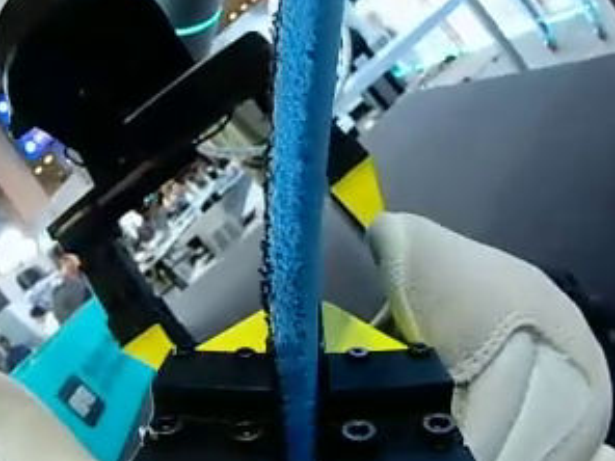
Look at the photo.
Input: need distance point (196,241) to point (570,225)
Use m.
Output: Estimated: 2.713 m.
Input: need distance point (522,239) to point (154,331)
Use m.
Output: Estimated: 0.221 m.
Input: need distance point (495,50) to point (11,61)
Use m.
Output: Estimated: 4.038 m.
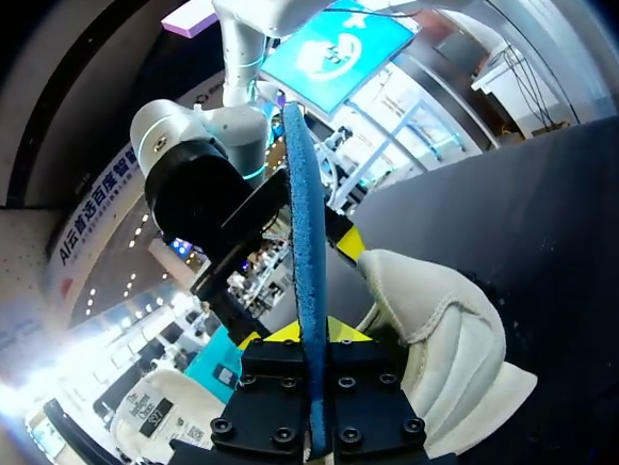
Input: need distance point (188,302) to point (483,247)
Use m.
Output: Estimated: 6.985 m.
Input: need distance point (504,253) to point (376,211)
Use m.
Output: Estimated: 0.491 m.
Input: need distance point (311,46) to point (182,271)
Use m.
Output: Estimated: 6.717 m.
